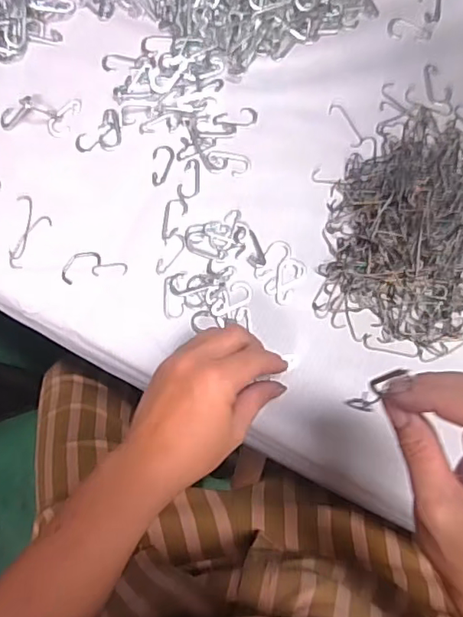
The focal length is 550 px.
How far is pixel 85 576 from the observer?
30.8cm

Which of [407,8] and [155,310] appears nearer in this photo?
[155,310]

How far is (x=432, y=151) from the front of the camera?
0.46m

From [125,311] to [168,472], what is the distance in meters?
0.15

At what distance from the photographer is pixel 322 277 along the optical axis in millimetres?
438

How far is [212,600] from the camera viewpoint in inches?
14.12

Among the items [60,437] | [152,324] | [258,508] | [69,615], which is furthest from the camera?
[60,437]

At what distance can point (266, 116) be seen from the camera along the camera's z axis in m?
0.47

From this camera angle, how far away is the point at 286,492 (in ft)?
1.64

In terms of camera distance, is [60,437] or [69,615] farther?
[60,437]

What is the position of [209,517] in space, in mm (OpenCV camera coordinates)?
(-21, 188, 477)

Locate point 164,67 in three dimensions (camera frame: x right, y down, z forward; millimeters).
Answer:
(-58, -203, 475)

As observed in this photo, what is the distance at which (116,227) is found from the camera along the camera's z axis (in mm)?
448

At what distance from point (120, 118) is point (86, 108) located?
31 mm

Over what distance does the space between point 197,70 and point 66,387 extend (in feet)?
1.18

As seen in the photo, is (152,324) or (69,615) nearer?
(69,615)

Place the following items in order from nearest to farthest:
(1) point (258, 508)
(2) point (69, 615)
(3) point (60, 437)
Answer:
(2) point (69, 615)
(1) point (258, 508)
(3) point (60, 437)

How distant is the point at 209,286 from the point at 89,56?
0.765ft

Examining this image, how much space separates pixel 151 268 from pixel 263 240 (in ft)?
0.30

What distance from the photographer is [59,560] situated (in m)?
0.31

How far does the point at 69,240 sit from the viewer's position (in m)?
0.44

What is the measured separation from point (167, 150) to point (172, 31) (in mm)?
109

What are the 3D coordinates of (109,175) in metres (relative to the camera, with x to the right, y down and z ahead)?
(-0.104, -0.110, 0.459)
